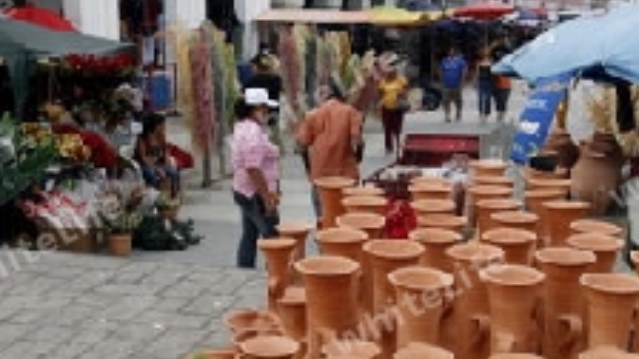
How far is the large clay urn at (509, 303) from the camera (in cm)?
295.3
